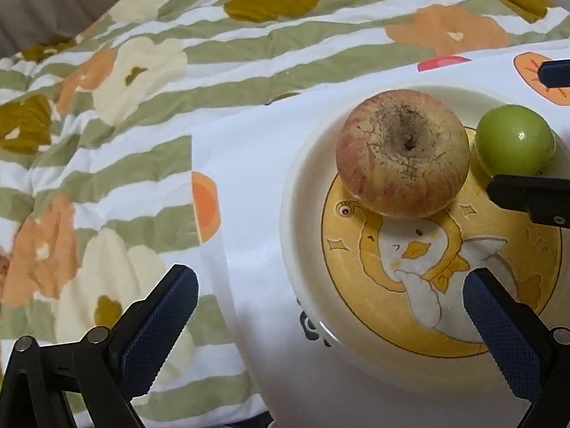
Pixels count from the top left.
Input: Do you know how wide the large red-yellow apple at (403, 148) is?
Output: 6.6 centimetres
Input: what depth is the large red-yellow apple at (403, 148) at
Output: 14.4 centimetres
Input: distance from camera to the cream plate at (360, 270)?
Output: 16.9 centimetres
